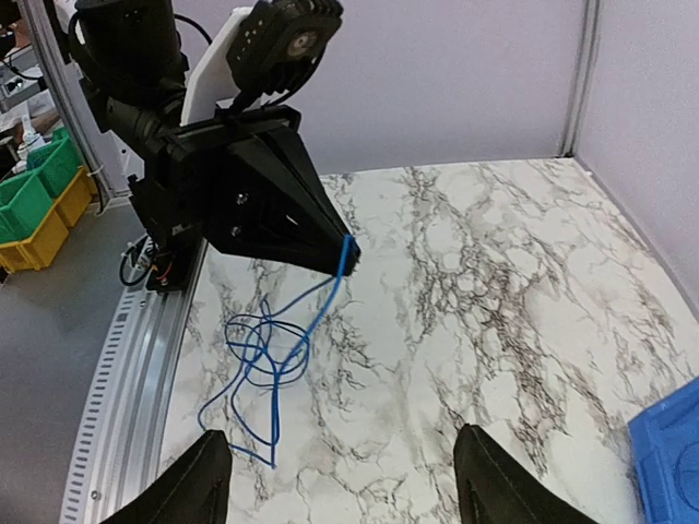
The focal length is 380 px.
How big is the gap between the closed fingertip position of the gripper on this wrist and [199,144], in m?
0.14

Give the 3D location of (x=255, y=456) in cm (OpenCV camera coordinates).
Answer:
(-8.4, 19.4, 33.1)

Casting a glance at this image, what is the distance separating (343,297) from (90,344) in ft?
1.21

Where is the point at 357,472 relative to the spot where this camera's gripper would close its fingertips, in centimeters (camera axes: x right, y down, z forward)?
(1.5, 14.6, 22.0)

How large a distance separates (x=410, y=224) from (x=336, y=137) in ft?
0.84

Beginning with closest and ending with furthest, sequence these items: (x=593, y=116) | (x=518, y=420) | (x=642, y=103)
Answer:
1. (x=518, y=420)
2. (x=642, y=103)
3. (x=593, y=116)

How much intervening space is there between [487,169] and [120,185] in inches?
29.69

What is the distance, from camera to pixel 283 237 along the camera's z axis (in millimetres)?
198

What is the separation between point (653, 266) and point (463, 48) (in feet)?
1.59

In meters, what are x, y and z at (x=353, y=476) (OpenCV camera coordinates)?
(0.012, 0.201, 0.311)

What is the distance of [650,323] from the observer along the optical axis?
14.73 inches

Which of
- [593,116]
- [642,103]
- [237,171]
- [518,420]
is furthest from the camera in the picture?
[593,116]

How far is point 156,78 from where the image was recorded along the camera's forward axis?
7.40 inches

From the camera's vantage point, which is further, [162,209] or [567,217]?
[567,217]

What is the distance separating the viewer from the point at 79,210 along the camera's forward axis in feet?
2.25

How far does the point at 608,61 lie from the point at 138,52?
74.0 centimetres

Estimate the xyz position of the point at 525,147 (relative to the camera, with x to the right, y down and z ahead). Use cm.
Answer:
(39.8, -24.0, 72.0)

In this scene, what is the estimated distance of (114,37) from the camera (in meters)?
0.15

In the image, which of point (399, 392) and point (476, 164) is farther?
point (476, 164)

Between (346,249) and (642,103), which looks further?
(642,103)

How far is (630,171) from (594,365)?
394mm

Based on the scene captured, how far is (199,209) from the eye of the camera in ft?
0.61

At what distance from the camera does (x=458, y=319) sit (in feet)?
1.40

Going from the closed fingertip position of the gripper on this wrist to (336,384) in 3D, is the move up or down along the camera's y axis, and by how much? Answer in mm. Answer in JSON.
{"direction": "down", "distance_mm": 80}

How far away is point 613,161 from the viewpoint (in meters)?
0.57

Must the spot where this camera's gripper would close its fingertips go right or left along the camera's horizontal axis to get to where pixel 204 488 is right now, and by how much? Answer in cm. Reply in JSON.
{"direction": "left", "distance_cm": 3.5}

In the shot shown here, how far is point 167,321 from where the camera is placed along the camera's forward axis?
18.45 inches
